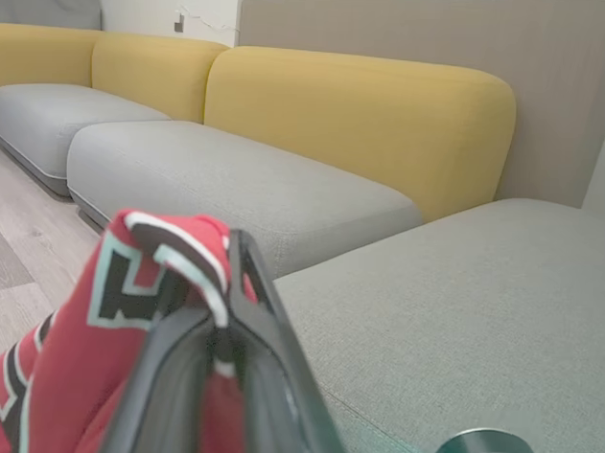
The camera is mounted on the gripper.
Which one's further back, the surface at column 334, row 378 or the surface at column 360, row 174? -> surface at column 360, row 174
What distance is the surface at column 47, row 88 from the camera at in metres? No need to be exact. Just the number. -> 2.2
Judging by depth only, is the surface at column 25, row 21 nearer to the viewer than the surface at column 344, row 16? Answer yes or no. -> no
What is the distance between the camera and the surface at column 551, row 166 in metres? No need to be exact. Just the number. -> 1.3
Camera distance of the surface at column 398, row 108 in metres? No need to be exact. Just the number. -> 1.4
If you stretched a string from the surface at column 344, row 16 straight to the surface at column 334, row 378, how long would it be in metres? No need to be exact. Just the number. -> 1.5
how far the surface at column 398, row 108 from the surface at column 47, row 88
Give it in metres. No need to be exact. Just the number. -> 1.9
I need the actual distance from the surface at column 25, row 21 to the surface at column 551, row 166, not the on-screen one. Give it in metres. No need to be exact. Just the number. -> 3.3
